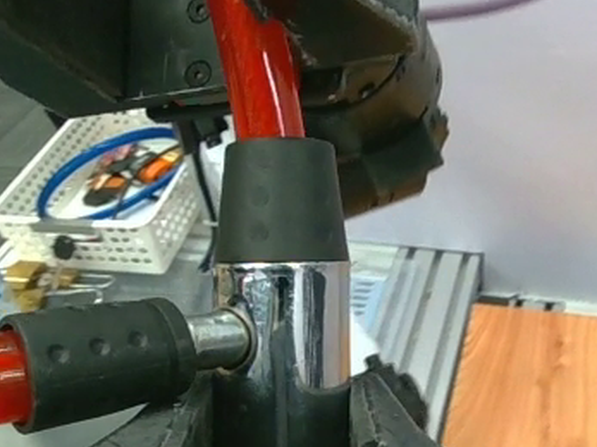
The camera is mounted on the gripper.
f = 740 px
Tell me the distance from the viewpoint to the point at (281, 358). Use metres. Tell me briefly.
The camera is separated from the point at (281, 358) by 0.122 metres.
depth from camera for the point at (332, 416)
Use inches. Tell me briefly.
The point at (332, 416) is at a depth of 4.9 inches.
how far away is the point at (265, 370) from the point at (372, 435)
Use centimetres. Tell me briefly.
From the point at (372, 435) to the point at (265, 370) it is 2.7 centimetres.
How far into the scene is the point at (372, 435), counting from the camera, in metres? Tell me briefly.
The distance between the lens and the point at (372, 435) is 0.100 metres.
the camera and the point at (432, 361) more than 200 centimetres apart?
Nope.
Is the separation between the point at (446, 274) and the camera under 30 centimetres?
Nope.
